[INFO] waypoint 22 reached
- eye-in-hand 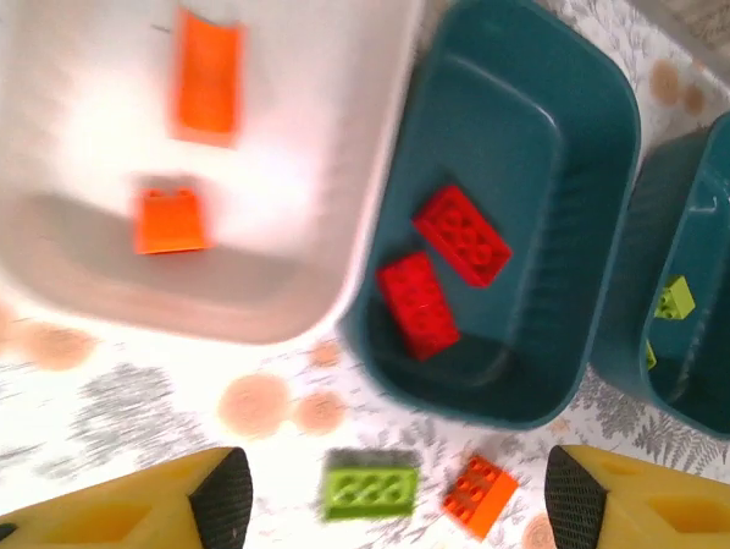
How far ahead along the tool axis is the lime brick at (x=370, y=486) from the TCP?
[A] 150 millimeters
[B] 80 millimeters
A
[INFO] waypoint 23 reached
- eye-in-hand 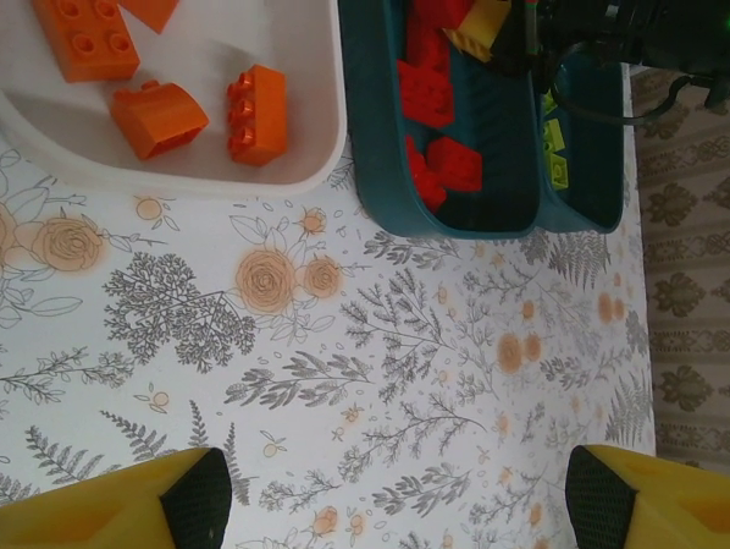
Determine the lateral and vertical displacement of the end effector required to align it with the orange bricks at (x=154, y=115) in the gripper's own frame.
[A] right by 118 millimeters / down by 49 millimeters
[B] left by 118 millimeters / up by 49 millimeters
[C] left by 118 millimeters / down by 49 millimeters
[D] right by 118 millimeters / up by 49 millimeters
B
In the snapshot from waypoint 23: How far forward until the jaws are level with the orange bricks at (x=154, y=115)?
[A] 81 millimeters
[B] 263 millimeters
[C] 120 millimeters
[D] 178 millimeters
D
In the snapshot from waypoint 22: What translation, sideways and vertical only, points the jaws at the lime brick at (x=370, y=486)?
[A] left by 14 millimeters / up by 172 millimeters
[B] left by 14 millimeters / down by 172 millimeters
B
